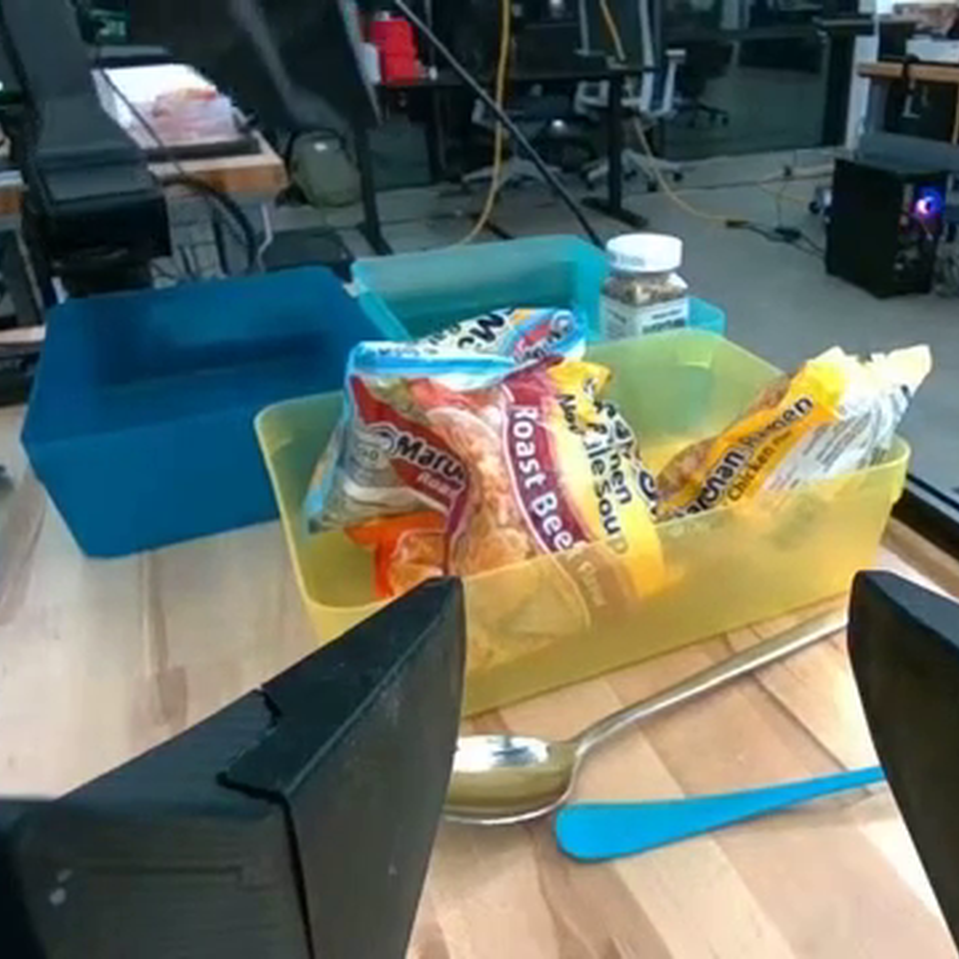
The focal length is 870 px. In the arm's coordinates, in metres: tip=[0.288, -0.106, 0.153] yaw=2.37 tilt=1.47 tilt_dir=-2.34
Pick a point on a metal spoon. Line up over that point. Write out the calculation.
Metal spoon: at (512, 771)
Going straight down, the gripper lands: below the image
Gap right in the image ~ -0.046 m
Gap up in the image ~ 0.122 m
Image right, in the arm's axes = (cos(yaw), sin(yaw)) = (cos(2.37), sin(2.37)) = (-0.717, 0.697)
Image up, in the arm's axes = (-sin(yaw), cos(yaw)) = (-0.697, -0.717)
Move = gap right * image right + gap up * image up = -0.046 * (-0.717, 0.697) + 0.122 * (-0.697, -0.717) = (-0.052, -0.120) m
Goal = tip + move = (0.288, -0.106) + (-0.052, -0.120) = (0.236, -0.226) m
Length of the move = sqrt((-0.052)**2 + (-0.120)**2) = 0.131 m
Lined up already (within 0.02 m)? 0.131 >= 0.02, so no
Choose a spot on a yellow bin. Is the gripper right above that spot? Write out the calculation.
Yellow bin: at (768, 555)
Going straight down, the gripper lands: below the image
Gap right in the image ~ 0.053 m
Gap up in the image ~ 0.209 m
Image right, in the arm's axes = (cos(yaw), sin(yaw)) = (cos(2.37), sin(2.37)) = (-0.717, 0.697)
Image up, in the arm's axes = (-sin(yaw), cos(yaw)) = (-0.697, -0.717)
Move = gap right * image right + gap up * image up = 0.053 * (-0.717, 0.697) + 0.209 * (-0.697, -0.717) = (-0.184, -0.113) m
Goal = tip + move = (0.288, -0.106) + (-0.184, -0.113) = (0.104, -0.219) m
Length of the move = sqrt((-0.184)**2 + (-0.113)**2) = 0.216 m
Lined up (within 0.02 m)? 0.216 >= 0.02, so no
